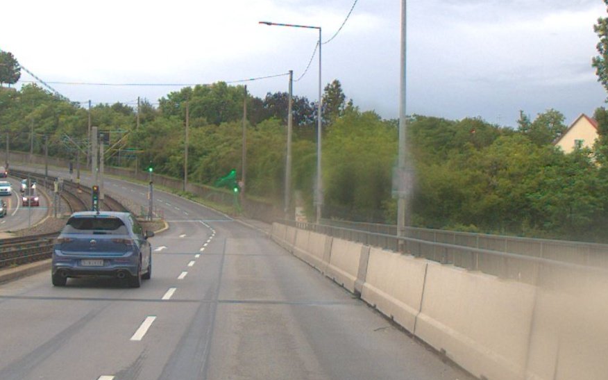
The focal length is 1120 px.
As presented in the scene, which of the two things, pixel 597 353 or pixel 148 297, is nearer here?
pixel 597 353

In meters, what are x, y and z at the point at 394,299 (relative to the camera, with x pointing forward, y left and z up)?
(16.92, -1.35, -1.56)

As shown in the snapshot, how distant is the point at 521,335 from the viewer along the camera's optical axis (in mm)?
9607

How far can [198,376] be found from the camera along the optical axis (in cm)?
1054

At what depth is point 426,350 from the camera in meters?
13.0

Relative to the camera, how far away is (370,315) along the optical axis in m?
17.3

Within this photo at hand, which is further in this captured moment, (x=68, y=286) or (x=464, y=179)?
(x=464, y=179)

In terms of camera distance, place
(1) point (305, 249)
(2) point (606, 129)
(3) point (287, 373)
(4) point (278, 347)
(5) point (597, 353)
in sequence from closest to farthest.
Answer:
(5) point (597, 353)
(3) point (287, 373)
(4) point (278, 347)
(1) point (305, 249)
(2) point (606, 129)

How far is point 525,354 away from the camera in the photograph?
31.2 ft

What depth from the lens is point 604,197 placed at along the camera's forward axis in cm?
6666

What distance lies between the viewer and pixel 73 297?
66.6 feet

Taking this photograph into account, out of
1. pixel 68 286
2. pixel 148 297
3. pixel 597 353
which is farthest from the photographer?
pixel 68 286

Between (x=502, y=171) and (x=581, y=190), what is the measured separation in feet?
26.7

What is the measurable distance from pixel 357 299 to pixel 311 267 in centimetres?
1107

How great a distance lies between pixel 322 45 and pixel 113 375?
163 ft

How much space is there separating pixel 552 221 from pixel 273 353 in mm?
62940

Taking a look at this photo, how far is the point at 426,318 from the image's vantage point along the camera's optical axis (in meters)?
14.0

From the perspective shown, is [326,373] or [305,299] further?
[305,299]

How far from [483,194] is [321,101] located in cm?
1745

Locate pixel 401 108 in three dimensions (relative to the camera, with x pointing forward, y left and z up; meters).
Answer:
(30.04, -2.58, 2.06)

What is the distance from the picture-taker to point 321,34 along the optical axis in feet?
194

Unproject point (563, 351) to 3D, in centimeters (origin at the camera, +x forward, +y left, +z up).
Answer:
(848, -194, -115)

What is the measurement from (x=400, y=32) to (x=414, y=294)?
1559 cm
